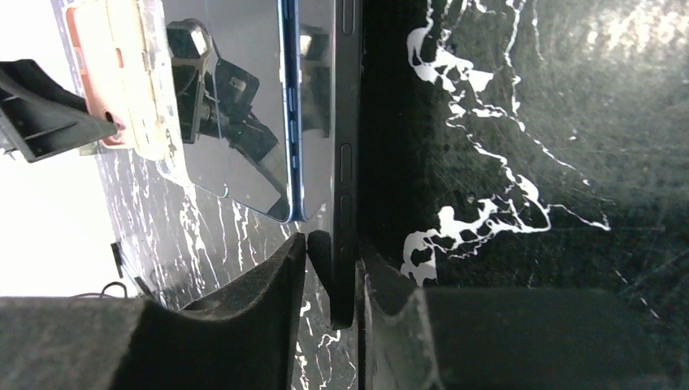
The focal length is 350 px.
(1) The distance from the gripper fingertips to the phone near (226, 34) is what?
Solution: About 121 mm from the phone near (226, 34).
